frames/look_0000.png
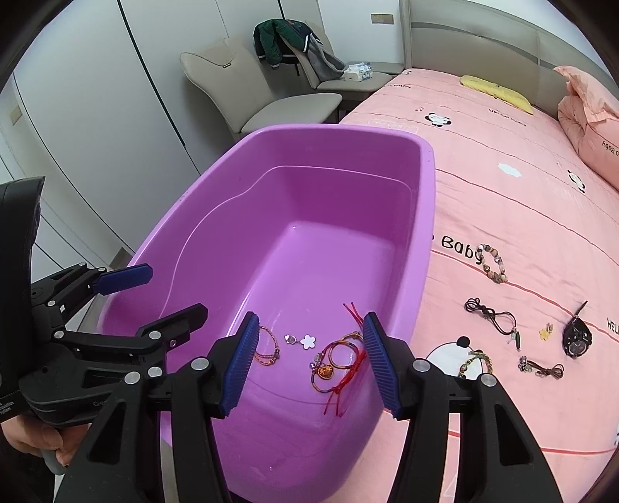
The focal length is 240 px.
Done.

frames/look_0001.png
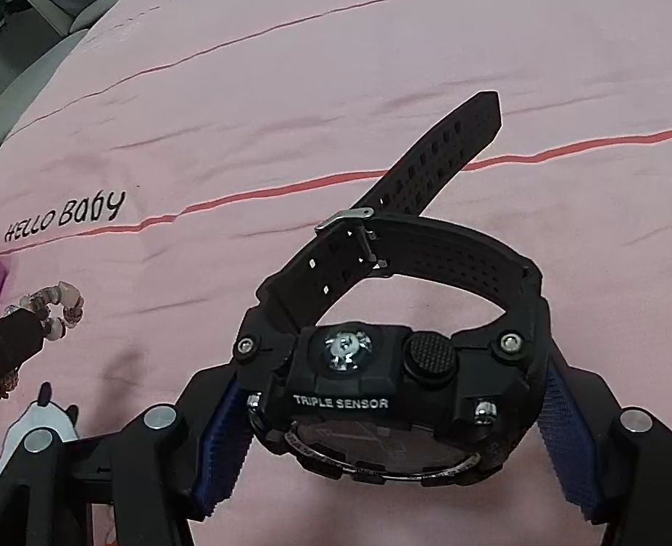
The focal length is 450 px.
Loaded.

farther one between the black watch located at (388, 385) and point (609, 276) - Point (609, 276)
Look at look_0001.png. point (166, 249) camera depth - 25.7 centimeters
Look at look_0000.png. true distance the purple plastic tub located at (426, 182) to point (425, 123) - 61.3 centimeters
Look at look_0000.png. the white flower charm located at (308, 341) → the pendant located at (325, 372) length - 4.7 centimeters
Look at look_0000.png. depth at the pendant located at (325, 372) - 27.8 centimeters
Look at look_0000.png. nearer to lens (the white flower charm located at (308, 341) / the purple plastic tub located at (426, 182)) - The purple plastic tub
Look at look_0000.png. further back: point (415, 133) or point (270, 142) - Point (415, 133)
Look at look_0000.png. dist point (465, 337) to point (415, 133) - 56.3 centimeters
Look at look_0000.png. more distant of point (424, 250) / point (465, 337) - Point (465, 337)
